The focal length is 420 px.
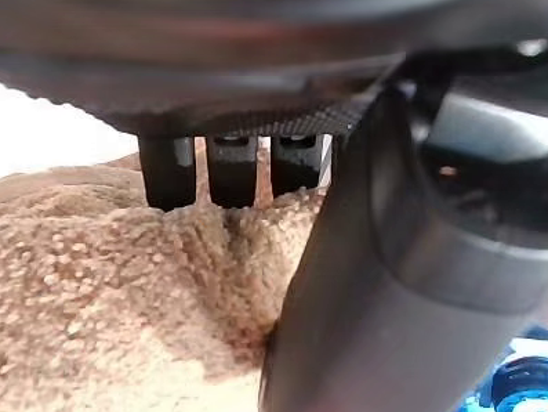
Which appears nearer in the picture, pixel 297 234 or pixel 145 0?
pixel 145 0

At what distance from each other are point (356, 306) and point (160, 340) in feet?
0.162

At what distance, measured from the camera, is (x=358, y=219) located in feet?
0.213

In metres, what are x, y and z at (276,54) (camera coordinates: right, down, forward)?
(0.000, -0.022, 0.063)

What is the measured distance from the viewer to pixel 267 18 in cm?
5.9

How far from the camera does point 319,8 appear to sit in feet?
0.189

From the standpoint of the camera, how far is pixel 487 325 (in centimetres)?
6.4

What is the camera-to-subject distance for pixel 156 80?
67 millimetres

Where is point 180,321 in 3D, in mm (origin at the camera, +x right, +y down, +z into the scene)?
(-22, 27, 94)

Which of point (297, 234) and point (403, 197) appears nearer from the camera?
point (403, 197)

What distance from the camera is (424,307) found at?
0.208ft

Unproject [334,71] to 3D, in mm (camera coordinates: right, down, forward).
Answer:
(9, -20, 66)

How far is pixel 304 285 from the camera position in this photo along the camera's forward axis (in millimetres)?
80

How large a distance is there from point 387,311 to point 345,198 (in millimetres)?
19

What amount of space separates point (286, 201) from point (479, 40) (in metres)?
0.060

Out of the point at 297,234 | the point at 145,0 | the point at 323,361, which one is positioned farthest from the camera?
the point at 297,234

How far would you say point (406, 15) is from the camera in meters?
0.056

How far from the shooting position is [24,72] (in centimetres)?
6.6

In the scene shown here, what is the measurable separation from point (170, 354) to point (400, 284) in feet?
0.192

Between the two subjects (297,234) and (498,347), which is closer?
(498,347)

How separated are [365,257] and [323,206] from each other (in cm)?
1.4

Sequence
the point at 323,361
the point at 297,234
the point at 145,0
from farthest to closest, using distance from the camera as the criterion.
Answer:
the point at 297,234 → the point at 323,361 → the point at 145,0
